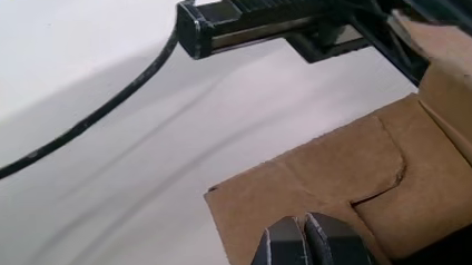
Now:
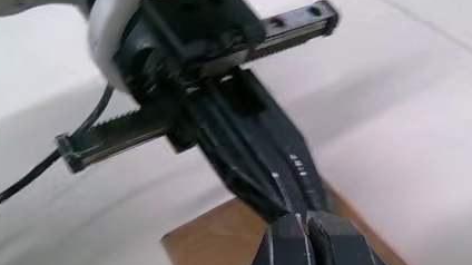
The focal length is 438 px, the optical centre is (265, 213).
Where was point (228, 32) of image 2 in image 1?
out of view
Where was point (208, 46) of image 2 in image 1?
out of view
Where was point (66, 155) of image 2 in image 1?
moved
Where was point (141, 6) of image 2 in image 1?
out of view
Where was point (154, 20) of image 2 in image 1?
out of view
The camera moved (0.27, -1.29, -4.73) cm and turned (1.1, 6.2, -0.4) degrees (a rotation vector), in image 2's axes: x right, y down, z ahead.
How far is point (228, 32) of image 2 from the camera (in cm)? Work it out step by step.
In image 1: out of view, so can't triangulate
Depth by eye ≈ 15.0 cm
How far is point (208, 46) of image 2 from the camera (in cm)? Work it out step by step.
In image 1: out of view, so can't triangulate
Depth by eye ≈ 14.6 cm
